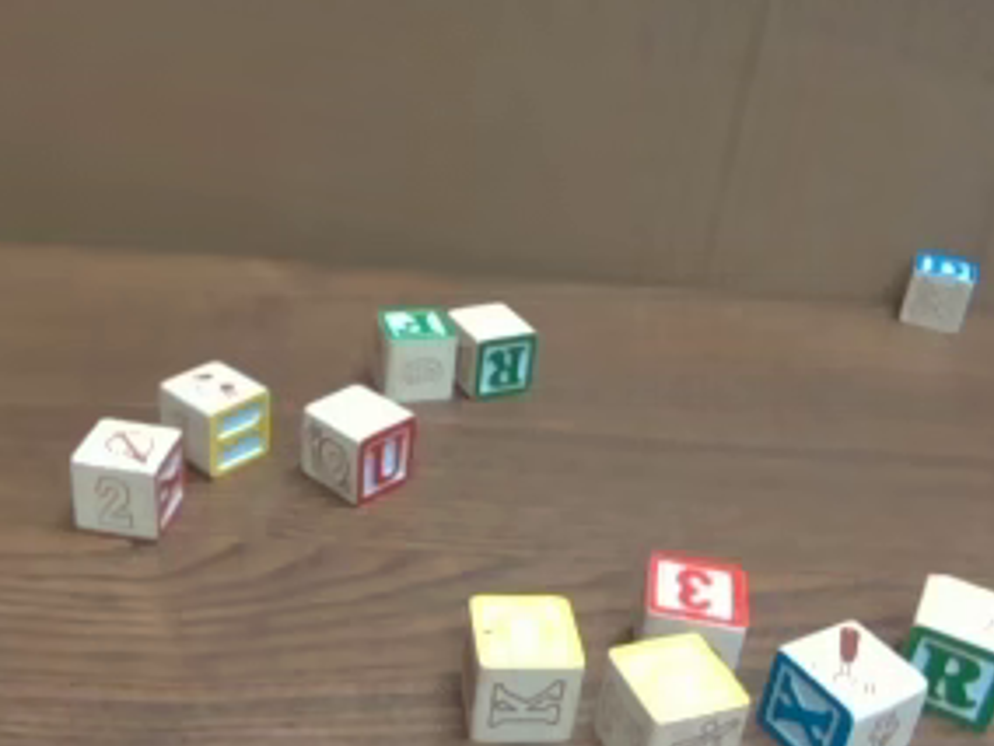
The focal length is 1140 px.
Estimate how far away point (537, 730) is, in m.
0.327
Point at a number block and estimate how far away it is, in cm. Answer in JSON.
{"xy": [845, 695], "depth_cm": 31.2}
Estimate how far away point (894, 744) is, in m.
0.325
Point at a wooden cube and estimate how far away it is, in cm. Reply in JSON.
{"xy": [673, 698], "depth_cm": 30.6}
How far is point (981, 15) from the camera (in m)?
0.555
